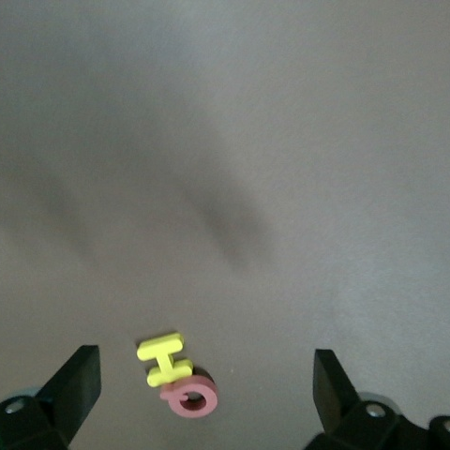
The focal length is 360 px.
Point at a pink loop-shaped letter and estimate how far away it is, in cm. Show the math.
Position in the image: (174, 393)
Opposite edges: (169, 405), (216, 389)
Apparent size = √((216 - 169)² + (405 - 389)²) = 50 px
Real size ≈ 3.3 cm
Depth = focal length × real size / apparent size = 360 × 3.3 / 50 = 23.8 cm
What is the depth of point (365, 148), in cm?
22.4
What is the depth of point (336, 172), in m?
0.23
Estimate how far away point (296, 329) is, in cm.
24.5
